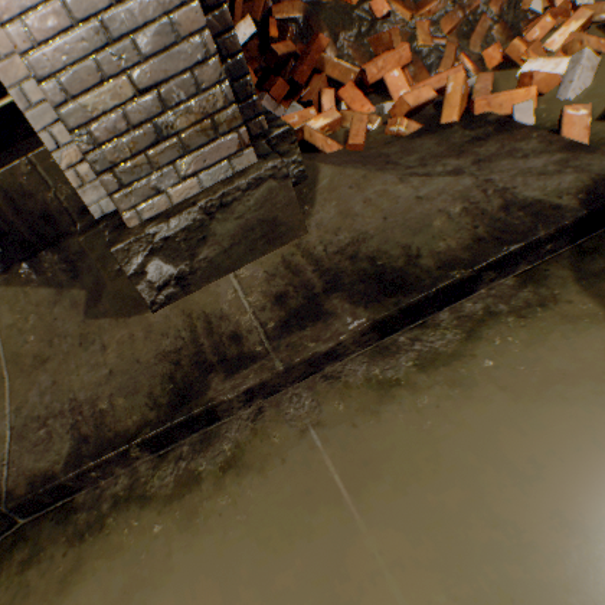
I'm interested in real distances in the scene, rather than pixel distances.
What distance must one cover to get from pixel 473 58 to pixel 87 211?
2778 mm

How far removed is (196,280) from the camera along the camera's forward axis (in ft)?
7.22

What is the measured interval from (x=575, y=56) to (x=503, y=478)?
2.60 m

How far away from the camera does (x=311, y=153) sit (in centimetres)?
267

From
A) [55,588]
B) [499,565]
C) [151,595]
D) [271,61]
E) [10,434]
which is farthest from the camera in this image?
[271,61]

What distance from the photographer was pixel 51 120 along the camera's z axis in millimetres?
1957

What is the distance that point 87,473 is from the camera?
1.71 m

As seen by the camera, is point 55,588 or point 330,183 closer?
point 55,588

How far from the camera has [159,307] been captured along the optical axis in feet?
7.22

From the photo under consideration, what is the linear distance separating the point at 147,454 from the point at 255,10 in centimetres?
315

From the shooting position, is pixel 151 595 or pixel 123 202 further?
pixel 123 202

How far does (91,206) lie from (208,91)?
814 millimetres

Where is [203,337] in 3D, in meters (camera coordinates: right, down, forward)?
(-0.46, 0.16, 2.04)

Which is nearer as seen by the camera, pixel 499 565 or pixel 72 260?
pixel 499 565

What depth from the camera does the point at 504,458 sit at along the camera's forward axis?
1.46 m

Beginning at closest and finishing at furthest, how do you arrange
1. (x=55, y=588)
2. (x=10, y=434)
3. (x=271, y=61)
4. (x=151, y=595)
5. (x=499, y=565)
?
(x=499, y=565) < (x=151, y=595) < (x=55, y=588) < (x=10, y=434) < (x=271, y=61)

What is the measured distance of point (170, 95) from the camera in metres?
1.85

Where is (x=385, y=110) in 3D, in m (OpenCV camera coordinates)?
(0.49, -1.19, 3.12)

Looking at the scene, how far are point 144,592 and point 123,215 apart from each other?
1.51 metres

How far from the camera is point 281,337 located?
192 cm

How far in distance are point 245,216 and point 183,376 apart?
2.55ft

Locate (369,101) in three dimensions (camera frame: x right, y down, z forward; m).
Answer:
(0.42, -1.35, 3.36)

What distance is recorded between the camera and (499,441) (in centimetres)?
150
